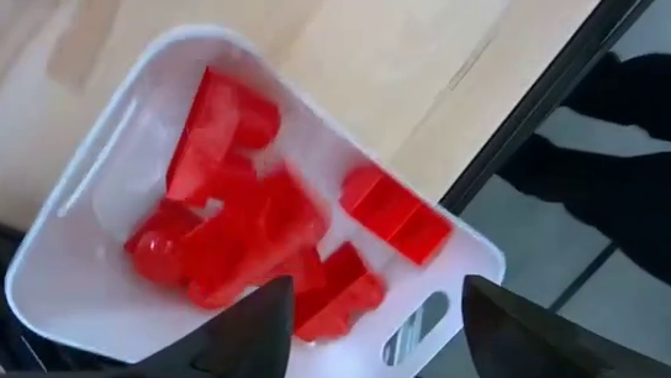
Query: distance from camera to the white plastic tray at (80, 300)?
Result: 0.165 metres
Query: My fingers vs the red two-stud block at (394, 214): how far apart, left to right?
Result: Right: 0.016 metres
Query: Teleop check — nudging the hand 0.17 metres forward, would it still be short of the red two-stud block at (394, 214)? Return a boolean.
Result: False
Query: how far sideways is the white plastic tray at (80, 300) from the tool tip
Result: Left: 0.121 metres
Query: Check the wrist cam and decide if the hand goes up or down to aim at the white plastic tray at (80, 300).
Result: Down
